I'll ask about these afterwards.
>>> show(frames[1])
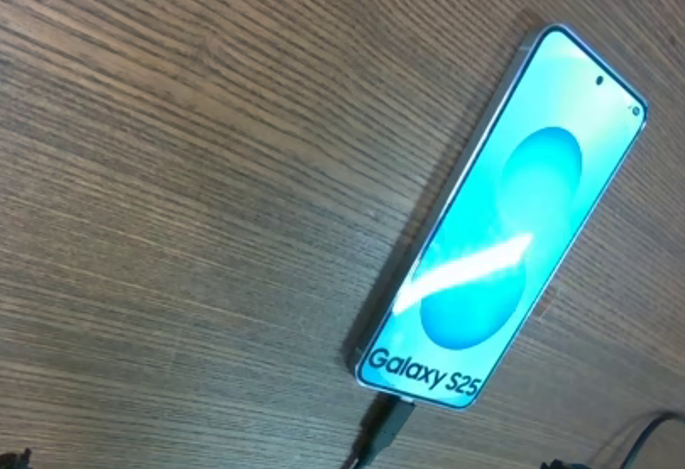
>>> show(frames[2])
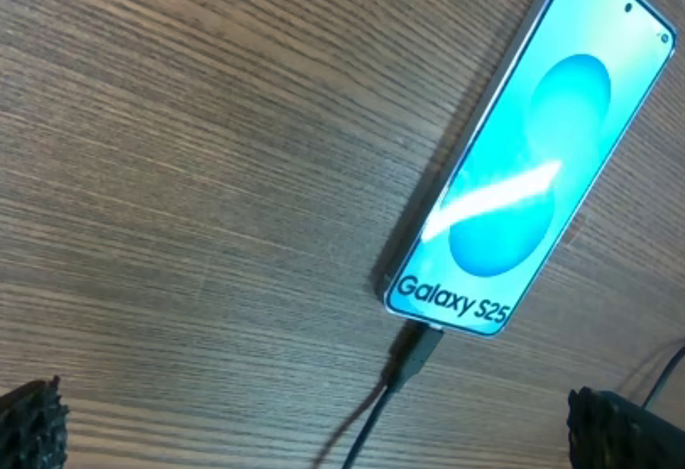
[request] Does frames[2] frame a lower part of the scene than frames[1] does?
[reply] Yes
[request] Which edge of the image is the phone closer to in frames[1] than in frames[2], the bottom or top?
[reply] Bottom
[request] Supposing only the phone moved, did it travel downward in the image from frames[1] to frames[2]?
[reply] No
